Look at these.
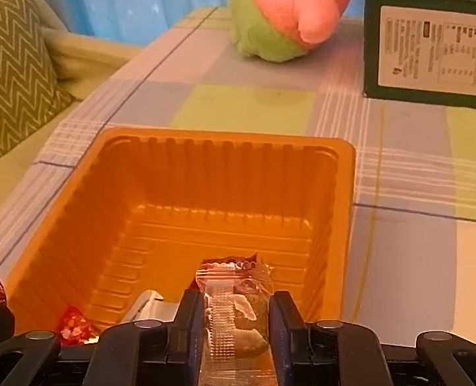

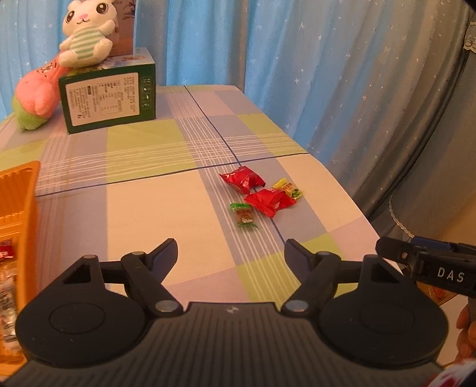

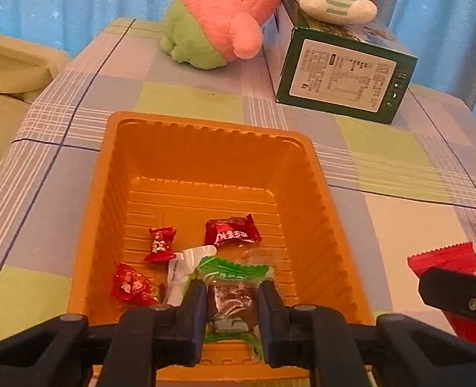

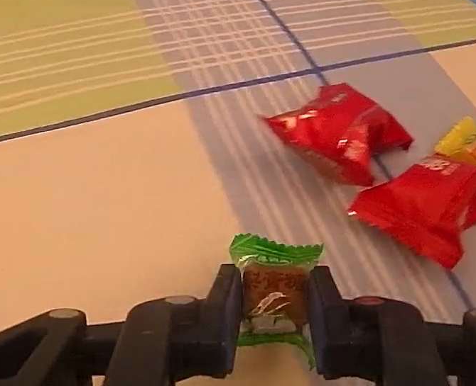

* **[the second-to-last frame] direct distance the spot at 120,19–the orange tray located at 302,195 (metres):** 0.582
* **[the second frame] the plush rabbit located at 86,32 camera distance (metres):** 0.278
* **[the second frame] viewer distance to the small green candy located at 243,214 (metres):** 0.284
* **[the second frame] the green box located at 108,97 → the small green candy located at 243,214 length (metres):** 0.344
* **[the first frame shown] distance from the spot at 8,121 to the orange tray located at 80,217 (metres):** 0.917
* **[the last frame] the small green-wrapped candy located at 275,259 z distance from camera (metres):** 0.153
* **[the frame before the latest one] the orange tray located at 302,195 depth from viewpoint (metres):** 0.401
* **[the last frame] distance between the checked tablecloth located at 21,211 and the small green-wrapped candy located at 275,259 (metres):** 0.110
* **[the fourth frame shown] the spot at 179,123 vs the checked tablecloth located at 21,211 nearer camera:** checked tablecloth located at 21,211
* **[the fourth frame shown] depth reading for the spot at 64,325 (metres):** 0.093
